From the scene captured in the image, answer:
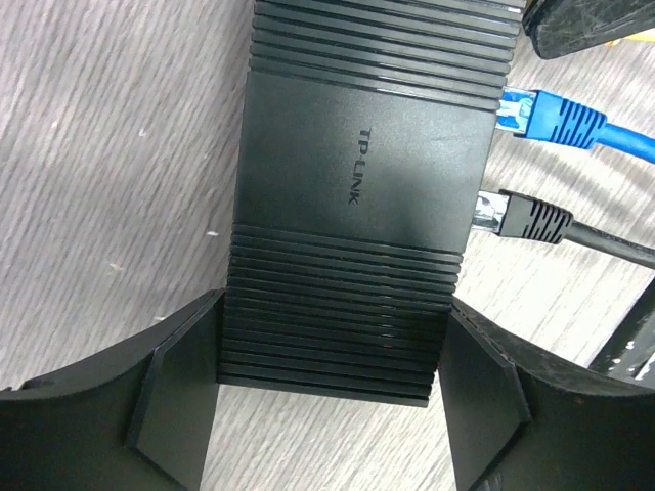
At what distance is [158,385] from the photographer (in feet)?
0.297

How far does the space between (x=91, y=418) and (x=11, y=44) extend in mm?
107

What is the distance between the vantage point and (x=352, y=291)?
12.5 cm

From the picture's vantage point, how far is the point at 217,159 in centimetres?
13.8

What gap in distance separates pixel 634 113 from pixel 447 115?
0.326 feet

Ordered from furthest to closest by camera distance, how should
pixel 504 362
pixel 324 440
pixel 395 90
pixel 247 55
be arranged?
pixel 324 440 → pixel 247 55 → pixel 395 90 → pixel 504 362

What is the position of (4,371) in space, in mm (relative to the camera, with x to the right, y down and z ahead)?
(-106, 41, 146)

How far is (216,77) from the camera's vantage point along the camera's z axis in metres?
0.131

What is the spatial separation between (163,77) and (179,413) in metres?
0.092

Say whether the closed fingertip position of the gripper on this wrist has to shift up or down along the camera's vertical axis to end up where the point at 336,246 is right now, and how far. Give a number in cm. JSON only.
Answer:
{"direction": "up", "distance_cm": 1.8}

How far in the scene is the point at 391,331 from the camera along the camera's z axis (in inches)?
5.01

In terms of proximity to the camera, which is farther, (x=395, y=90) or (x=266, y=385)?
(x=266, y=385)

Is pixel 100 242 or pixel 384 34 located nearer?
pixel 384 34

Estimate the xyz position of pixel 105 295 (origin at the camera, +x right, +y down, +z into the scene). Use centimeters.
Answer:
(-7.2, 1.6, 14.4)

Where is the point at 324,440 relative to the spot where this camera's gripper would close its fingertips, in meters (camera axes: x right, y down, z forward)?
(-0.001, 0.061, 0.030)

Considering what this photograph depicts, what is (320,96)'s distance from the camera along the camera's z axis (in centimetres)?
10.9

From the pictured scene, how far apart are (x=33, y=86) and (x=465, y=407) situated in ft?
0.471

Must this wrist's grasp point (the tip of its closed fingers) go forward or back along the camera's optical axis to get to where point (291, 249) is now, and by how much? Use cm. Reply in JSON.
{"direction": "back", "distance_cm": 2.9}

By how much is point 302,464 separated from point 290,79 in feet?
0.492

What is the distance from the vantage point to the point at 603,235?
0.460ft

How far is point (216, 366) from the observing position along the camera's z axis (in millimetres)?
133

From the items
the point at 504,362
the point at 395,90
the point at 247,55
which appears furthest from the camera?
the point at 247,55

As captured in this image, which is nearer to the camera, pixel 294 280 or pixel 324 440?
pixel 294 280

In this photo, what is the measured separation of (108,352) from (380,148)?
0.079 meters

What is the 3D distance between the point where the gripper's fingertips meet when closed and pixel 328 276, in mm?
28

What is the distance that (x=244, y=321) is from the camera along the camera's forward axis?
12.6 centimetres

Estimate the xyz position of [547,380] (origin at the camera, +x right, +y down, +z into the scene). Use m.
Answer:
(0.037, 0.023, 0.073)
